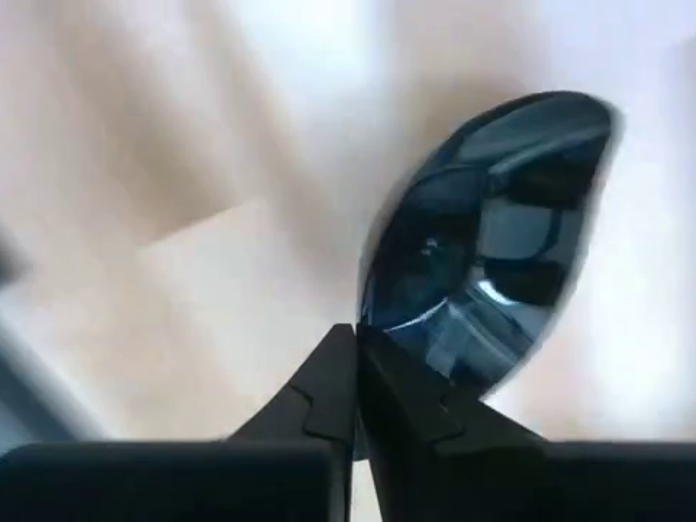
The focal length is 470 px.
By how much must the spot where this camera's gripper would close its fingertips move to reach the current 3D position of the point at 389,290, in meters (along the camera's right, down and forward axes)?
(0.008, -0.012, 0.009)

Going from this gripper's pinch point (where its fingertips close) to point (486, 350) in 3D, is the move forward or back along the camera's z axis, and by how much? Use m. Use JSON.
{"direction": "forward", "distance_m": 0.019}

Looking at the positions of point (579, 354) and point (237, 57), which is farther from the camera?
point (579, 354)

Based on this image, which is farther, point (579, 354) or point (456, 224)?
point (579, 354)

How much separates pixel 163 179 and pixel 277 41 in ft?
0.160

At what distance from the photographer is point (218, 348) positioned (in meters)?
0.156

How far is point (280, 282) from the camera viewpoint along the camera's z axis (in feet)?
0.488

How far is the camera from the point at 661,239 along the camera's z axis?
0.163 metres

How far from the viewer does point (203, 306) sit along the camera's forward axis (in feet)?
0.487

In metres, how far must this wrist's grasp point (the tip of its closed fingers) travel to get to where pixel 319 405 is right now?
0.043

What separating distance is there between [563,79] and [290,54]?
0.251 ft

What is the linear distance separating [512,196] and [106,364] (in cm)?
13.5

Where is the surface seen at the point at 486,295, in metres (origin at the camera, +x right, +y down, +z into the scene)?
(0.035, 0.009, 0.125)

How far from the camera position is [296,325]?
0.156m

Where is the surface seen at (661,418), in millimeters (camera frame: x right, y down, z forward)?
(127, 64, 200)

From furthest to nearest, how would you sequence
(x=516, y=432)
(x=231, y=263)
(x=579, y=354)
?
(x=579, y=354) > (x=231, y=263) > (x=516, y=432)

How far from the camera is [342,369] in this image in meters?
0.081

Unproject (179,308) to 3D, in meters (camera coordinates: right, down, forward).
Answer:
(-0.054, 0.015, 0.147)

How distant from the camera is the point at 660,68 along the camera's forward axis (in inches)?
5.48

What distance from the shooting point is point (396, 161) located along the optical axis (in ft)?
0.455

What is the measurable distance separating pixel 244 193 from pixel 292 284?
3.3 cm

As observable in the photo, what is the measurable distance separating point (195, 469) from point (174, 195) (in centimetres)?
11.1

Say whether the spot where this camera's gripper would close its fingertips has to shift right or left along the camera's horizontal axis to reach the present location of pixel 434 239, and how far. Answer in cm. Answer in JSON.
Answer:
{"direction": "right", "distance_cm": 1.9}

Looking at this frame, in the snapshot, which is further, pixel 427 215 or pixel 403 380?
pixel 427 215

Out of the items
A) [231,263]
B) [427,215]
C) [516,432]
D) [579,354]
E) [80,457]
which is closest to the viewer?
[80,457]

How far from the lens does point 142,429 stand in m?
0.165

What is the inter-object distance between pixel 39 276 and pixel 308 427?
4.59 inches
